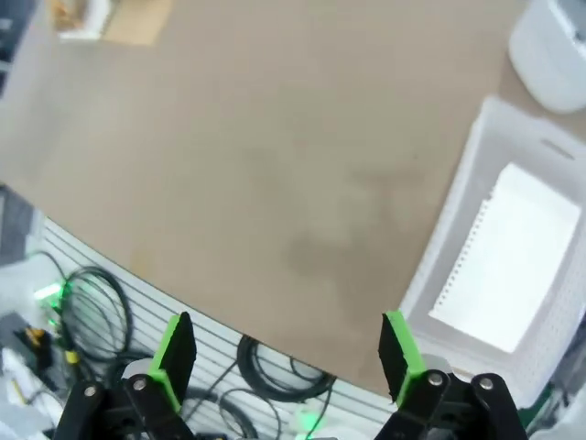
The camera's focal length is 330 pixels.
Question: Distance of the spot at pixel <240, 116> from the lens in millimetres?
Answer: approx. 406 mm

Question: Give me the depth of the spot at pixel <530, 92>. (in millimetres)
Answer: approx. 314 mm

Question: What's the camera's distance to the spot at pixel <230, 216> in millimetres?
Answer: approx. 422 mm

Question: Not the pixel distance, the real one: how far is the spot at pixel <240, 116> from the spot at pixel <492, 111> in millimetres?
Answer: approx. 296 mm

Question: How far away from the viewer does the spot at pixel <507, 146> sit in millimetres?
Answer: approx. 333 mm

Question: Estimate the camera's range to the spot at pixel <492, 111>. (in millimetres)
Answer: approx. 274 mm

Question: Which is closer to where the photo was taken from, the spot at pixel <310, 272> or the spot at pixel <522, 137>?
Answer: the spot at pixel <522, 137>

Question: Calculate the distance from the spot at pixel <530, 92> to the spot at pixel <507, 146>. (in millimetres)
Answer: approx. 83 mm

